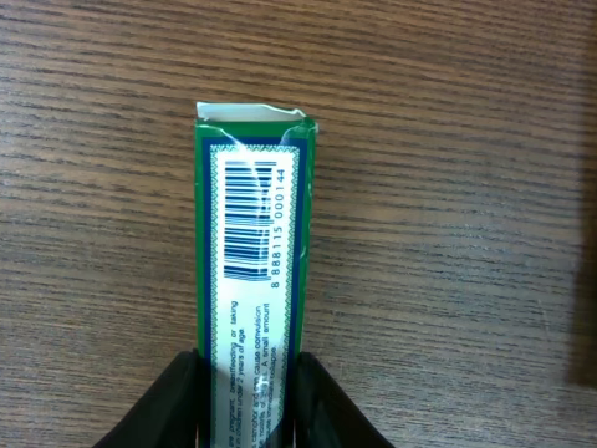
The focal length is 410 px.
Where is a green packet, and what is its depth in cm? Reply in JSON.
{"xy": [254, 137], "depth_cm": 7.6}
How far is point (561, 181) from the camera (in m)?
0.12
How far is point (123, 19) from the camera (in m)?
0.10
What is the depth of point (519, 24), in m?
0.11
